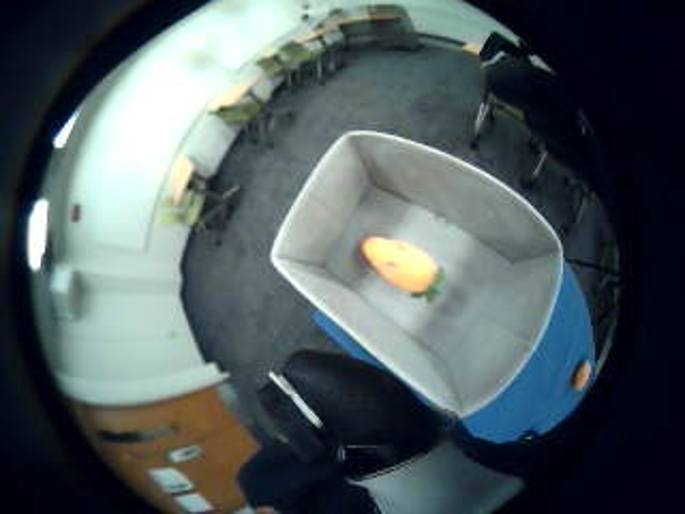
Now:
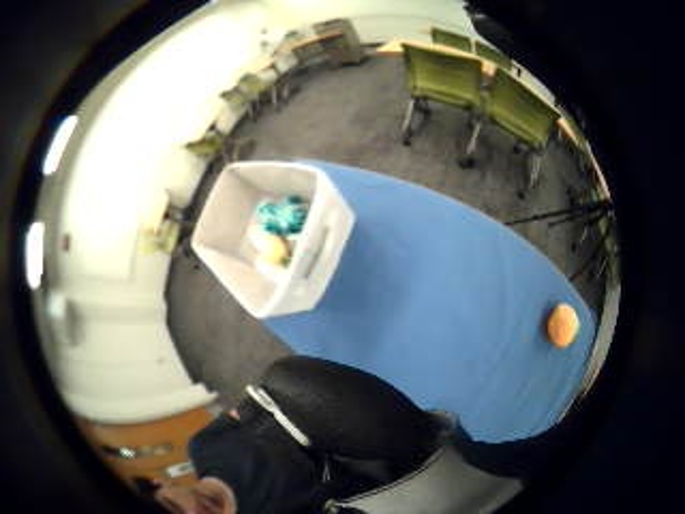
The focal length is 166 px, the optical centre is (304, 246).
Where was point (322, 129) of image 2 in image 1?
[379, 112]
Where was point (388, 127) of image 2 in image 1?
[454, 124]
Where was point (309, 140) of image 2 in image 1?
[364, 122]
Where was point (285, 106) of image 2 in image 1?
[331, 80]
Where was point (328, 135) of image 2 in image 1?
[387, 121]
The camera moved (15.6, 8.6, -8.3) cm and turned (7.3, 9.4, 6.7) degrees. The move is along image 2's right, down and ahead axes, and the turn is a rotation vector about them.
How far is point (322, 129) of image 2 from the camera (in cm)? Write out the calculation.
Same point in image 1: (379, 112)
Lens distortion: too large to triangulate
Depth by eye ≈ 148.2 cm
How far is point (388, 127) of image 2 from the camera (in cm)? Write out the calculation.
Same point in image 1: (454, 124)
Lens distortion: too large to triangulate
Depth by eye ≈ 115.1 cm
